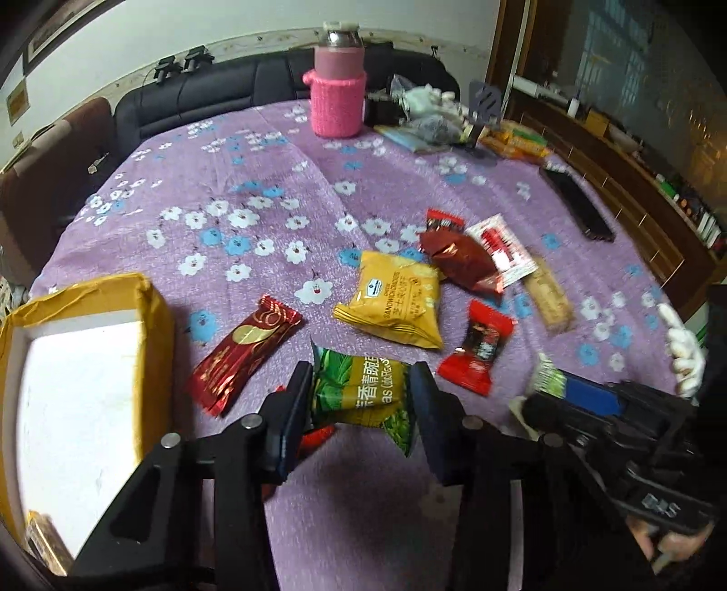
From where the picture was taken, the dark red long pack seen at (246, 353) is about 15.4 cm away.
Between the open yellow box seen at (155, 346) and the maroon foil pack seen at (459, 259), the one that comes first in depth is the open yellow box.
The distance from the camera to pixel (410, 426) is 10.8 cm.
